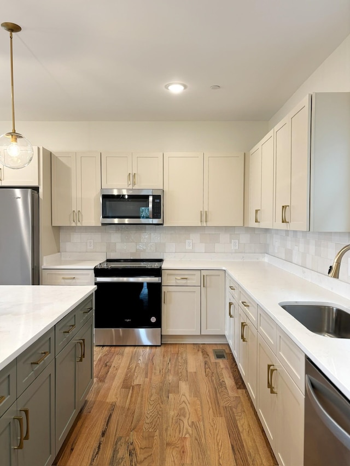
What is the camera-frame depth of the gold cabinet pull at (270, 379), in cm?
176.0
